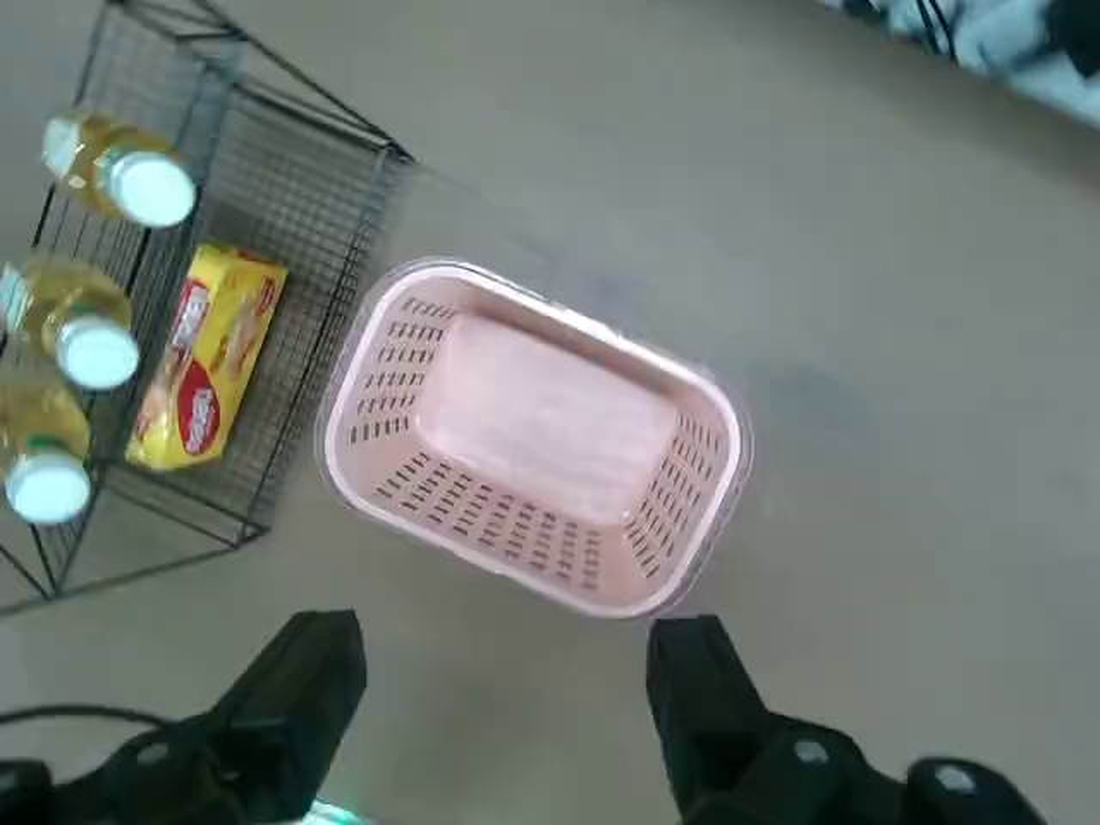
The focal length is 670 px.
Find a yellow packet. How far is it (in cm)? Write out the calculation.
Position in the image: (231, 287)
Endpoints: (169, 468), (244, 254)
Span in the image = √((244 − 169)² + (468 − 254)²) = 227 px
True span ≈ 20.0 cm
Depth = focal length × true span / span in the image = 670 × 20.0 / 227 = 59.0 cm
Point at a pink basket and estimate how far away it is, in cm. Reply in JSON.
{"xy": [490, 425], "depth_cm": 64.5}
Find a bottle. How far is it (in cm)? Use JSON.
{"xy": [62, 305], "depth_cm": 42.1}
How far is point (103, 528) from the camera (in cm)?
67.9
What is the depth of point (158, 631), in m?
0.69
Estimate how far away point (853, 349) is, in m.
0.62
